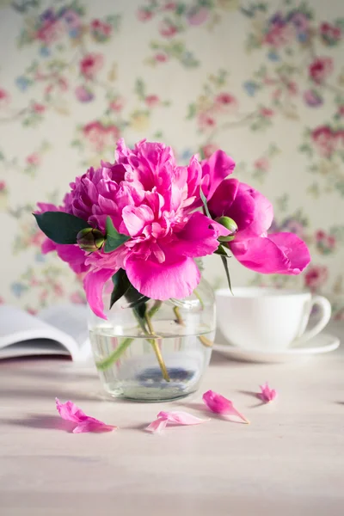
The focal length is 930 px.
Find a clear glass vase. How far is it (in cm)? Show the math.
Location: (154, 346)
Edges: (96, 366), (214, 322)
Apparent size = sqrt((214 - 96)^2 + (366 - 322)^2) = 126 px
Real size ≈ 11.1 cm
Distance from the camera = focal length * real size / apparent size = 930 * 11.1 / 126 = 81.9 cm
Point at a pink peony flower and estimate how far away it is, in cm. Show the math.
Location: (147, 220)
Edges: (138, 143), (154, 297)
Apparent size = sqrt((154 - 138)^2 + (297 - 143)^2) = 155 px
Real size ≈ 12.3 cm
Distance from the camera = focal length * real size / apparent size = 930 * 12.3 / 155 = 73.8 cm
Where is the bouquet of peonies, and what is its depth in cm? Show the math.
Location: (161, 224)
Edges: (37, 222), (305, 245)
Apparent size = sqrt((305 - 37)^2 + (245 - 222)^2) = 269 px
Real size ≈ 21.5 cm
Distance from the camera = focal length * real size / apparent size = 930 * 21.5 / 269 = 74.3 cm
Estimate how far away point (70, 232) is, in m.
0.749
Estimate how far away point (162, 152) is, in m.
0.746
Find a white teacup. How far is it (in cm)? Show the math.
Location: (268, 316)
Edges: (218, 316), (329, 317)
Apparent size = sqrt((329 - 218)^2 + (317 - 316)^2) = 111 px
Real size ≈ 12.2 cm
Distance from the camera = focal length * real size / apparent size = 930 * 12.2 / 111 = 102.2 cm
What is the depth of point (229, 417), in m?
0.787
